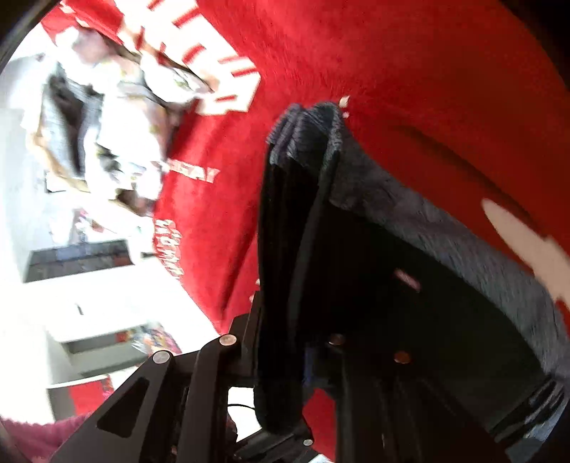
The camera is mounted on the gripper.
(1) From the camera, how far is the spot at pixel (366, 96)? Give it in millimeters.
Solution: 158 millimeters
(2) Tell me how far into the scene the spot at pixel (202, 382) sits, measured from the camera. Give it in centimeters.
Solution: 5.3 centimeters
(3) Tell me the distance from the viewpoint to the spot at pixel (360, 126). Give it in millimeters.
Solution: 168 millimeters
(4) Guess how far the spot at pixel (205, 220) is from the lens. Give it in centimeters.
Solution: 33.5 centimeters
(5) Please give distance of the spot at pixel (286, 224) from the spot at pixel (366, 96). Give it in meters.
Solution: 0.159 meters
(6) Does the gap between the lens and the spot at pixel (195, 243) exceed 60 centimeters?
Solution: no
